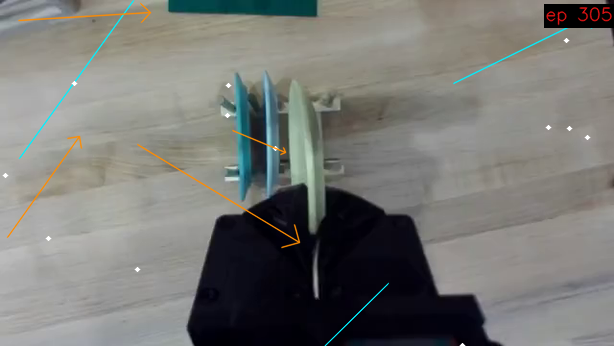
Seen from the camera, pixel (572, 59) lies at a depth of 15.5 inches.
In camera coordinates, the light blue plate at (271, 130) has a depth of 10.5 inches.
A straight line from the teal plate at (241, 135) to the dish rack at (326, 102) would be 5.1 inches long.
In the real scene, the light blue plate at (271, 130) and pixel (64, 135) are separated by 10.2 inches, point to point.
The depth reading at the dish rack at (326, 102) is 14.7 inches.
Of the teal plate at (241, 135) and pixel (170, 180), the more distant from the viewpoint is pixel (170, 180).
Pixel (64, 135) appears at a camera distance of 14.8 inches.
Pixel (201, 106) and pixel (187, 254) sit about 6.4 inches from each other.
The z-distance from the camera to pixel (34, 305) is 14.9 inches.
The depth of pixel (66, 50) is 14.8 inches.
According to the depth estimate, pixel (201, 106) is 15.0 inches from the camera.
